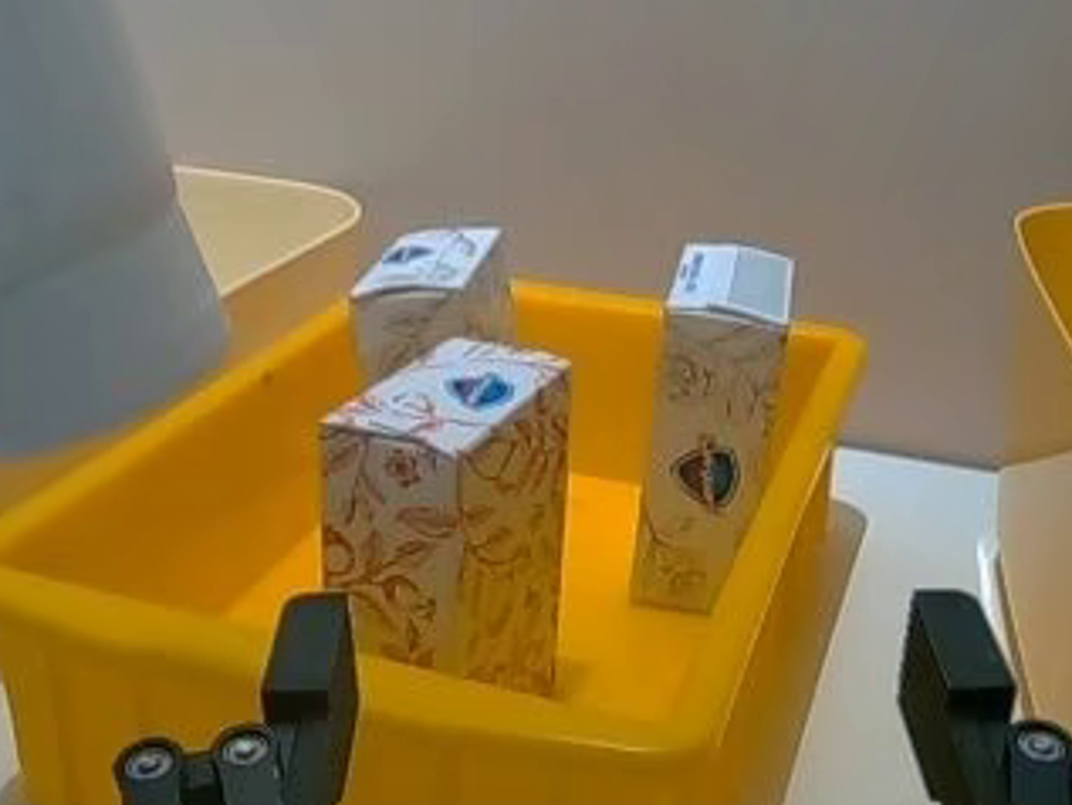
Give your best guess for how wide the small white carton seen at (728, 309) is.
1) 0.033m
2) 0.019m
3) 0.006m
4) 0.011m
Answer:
1) 0.033m
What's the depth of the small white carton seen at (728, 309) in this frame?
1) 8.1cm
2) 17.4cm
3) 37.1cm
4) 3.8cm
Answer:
3) 37.1cm
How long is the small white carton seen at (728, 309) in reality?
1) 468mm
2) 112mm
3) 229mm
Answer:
2) 112mm
